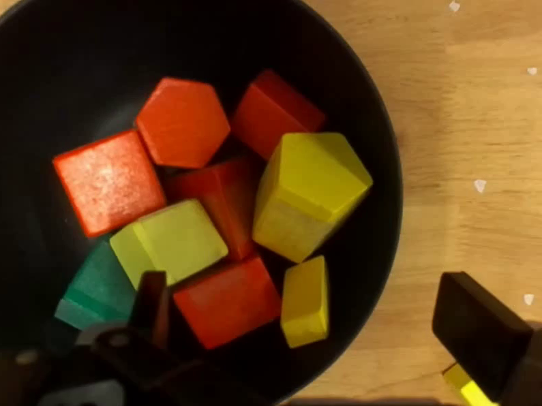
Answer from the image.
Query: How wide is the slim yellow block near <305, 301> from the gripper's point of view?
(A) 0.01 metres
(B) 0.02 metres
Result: B
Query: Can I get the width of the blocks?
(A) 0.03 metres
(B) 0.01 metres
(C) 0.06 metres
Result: A
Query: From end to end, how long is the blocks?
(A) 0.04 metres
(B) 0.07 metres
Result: A
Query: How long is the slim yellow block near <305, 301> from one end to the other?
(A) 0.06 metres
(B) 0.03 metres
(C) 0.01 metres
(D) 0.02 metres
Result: B
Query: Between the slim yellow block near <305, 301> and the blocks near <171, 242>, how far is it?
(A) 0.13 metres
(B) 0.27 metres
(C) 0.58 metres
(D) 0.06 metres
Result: D
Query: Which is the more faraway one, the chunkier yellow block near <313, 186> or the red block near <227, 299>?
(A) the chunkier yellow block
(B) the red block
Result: B
